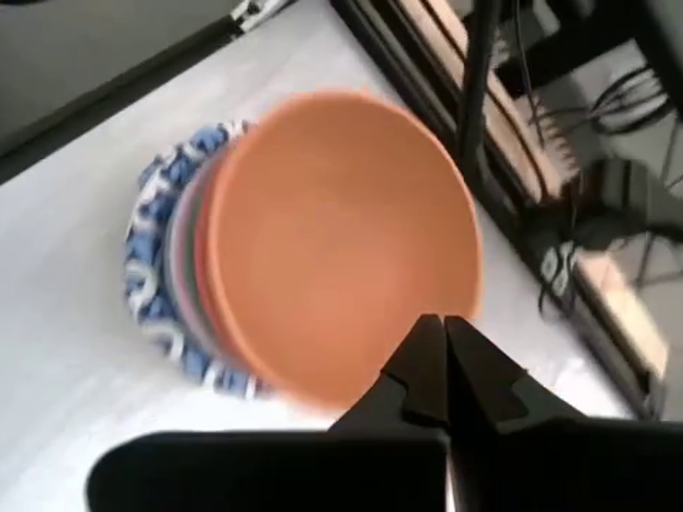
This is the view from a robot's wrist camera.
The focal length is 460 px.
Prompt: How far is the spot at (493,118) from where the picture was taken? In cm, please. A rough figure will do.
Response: ~57 centimeters.

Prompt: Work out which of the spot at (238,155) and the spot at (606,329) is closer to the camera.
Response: The spot at (238,155).

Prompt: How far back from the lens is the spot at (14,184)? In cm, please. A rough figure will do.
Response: ~29 centimeters.

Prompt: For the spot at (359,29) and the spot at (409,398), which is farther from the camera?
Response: The spot at (359,29).

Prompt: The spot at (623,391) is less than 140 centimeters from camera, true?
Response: Yes.

